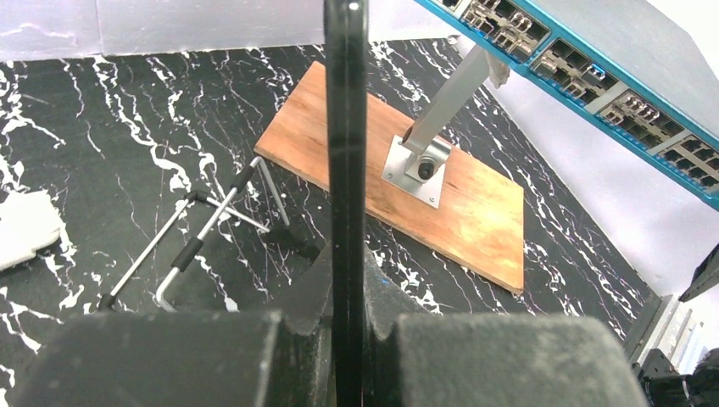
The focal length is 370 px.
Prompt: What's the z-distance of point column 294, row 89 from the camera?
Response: 57 cm

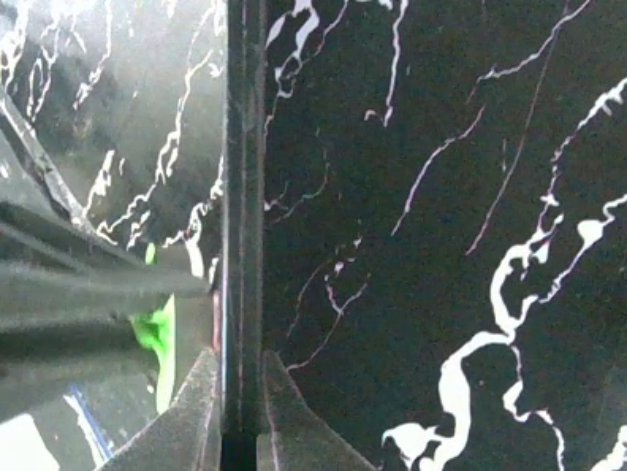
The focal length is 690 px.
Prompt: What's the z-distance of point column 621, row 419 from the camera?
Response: 20 cm

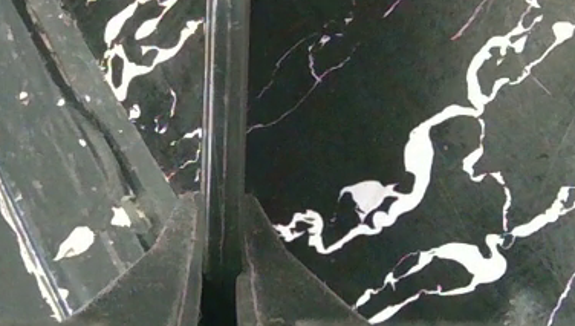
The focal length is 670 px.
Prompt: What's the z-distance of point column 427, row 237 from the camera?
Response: 27 cm

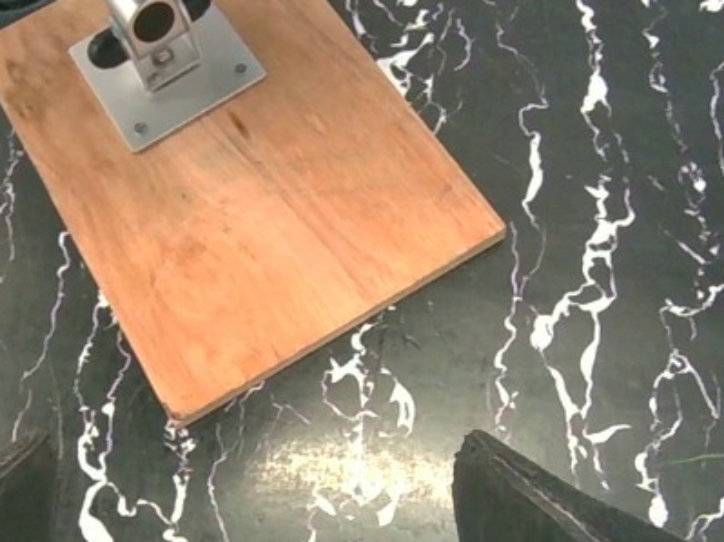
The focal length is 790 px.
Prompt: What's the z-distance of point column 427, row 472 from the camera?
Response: 43 cm

